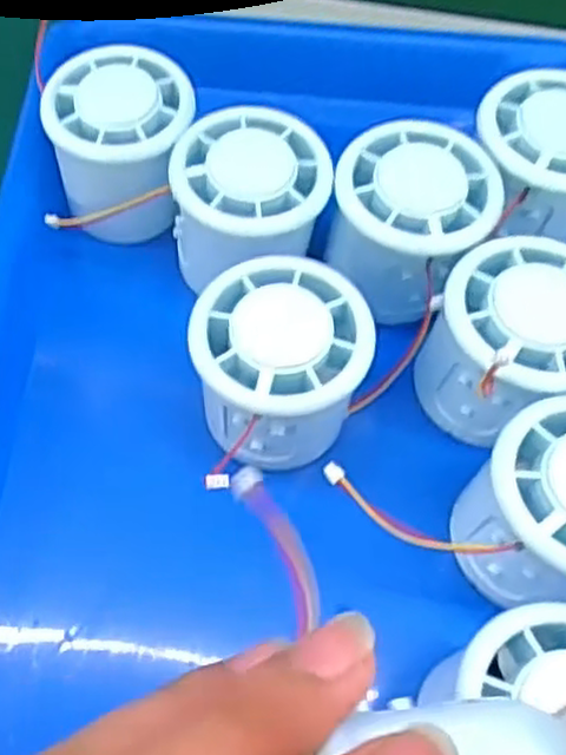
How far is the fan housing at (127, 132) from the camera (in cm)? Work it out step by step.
Opposite edges: (117, 44), (117, 244)
True span ≈ 8.0 cm
Apparent span = 244 - 44 = 200 px
Focal length ≈ 840 px
Distance from the camera = focal length · true span / apparent span = 840 · 8.0 / 200 = 33.6 cm
